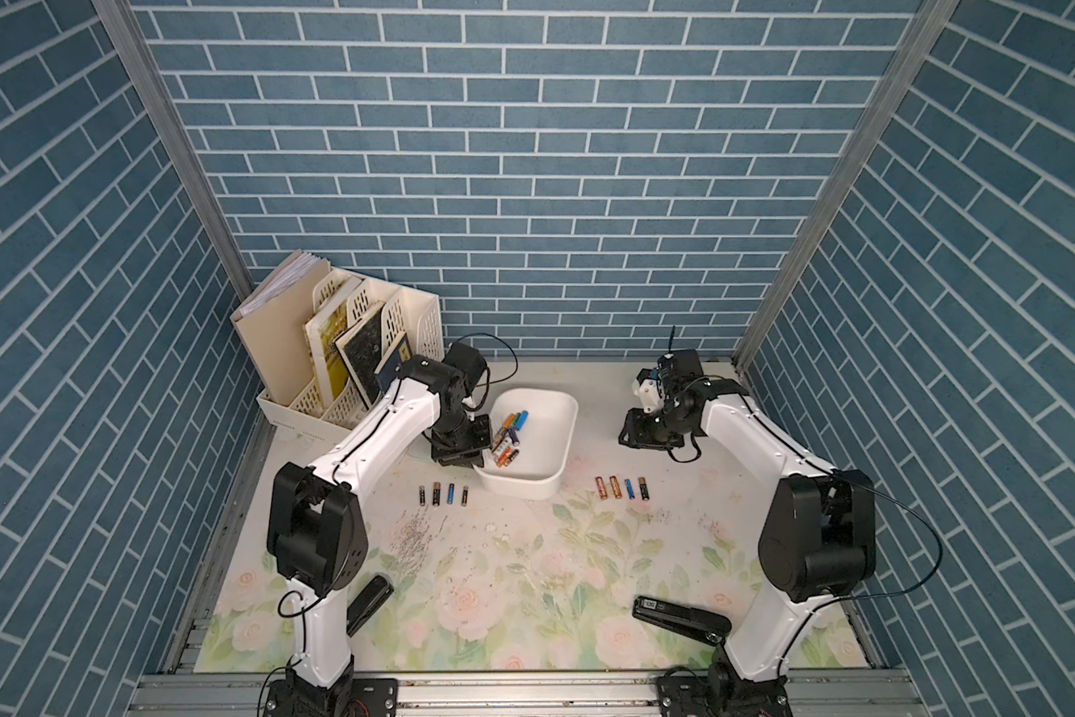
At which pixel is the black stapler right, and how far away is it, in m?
(712, 627), 0.794 m
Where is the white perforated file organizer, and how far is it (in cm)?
(328, 398), 105.6 cm
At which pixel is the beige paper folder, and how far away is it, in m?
(272, 321), 0.912 m
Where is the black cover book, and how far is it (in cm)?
(360, 347), 99.5 cm
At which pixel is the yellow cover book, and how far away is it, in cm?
(321, 332), 91.6 cm
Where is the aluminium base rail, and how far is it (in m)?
(161, 704), 0.762 m
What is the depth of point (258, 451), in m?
1.105
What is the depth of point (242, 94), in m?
0.806
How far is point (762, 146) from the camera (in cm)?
87.3
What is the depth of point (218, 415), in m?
1.003
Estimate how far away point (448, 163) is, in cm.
89.4
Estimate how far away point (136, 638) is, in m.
0.764
